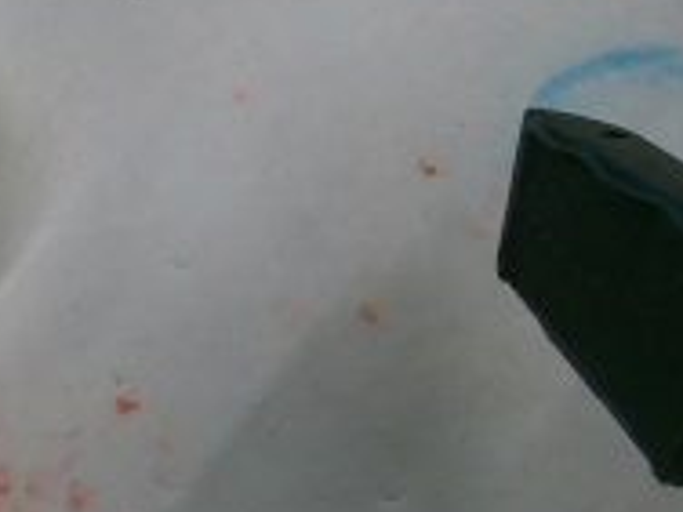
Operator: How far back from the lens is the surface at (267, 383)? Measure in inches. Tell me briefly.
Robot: The distance between the lens and the surface at (267, 383) is 5.4 inches.
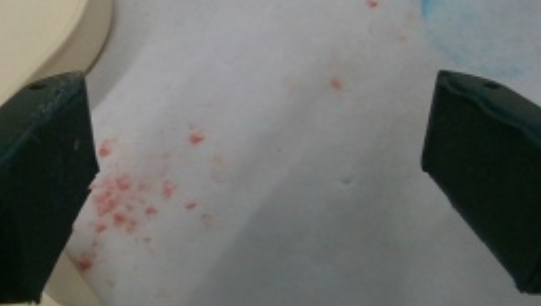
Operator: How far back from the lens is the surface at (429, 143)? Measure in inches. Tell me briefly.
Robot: The distance between the lens and the surface at (429, 143) is 3.8 inches.
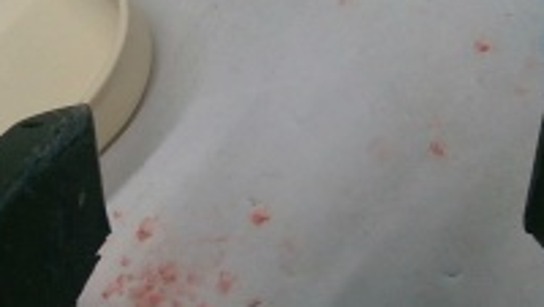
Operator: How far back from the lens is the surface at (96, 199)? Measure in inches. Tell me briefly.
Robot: The distance between the lens and the surface at (96, 199) is 4.2 inches.
